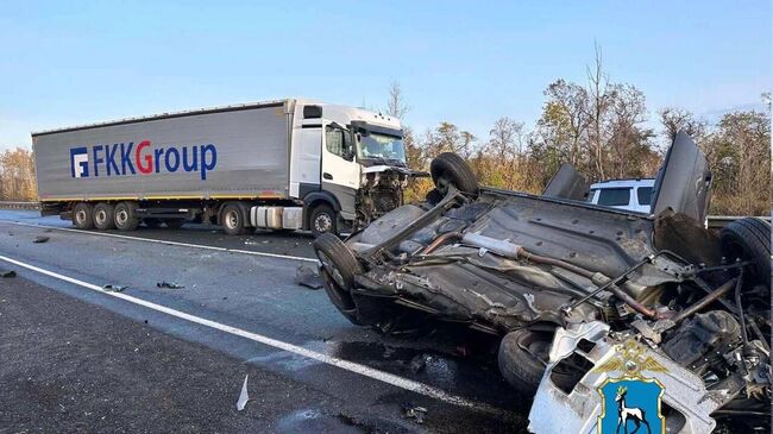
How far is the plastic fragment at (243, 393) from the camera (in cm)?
349.2
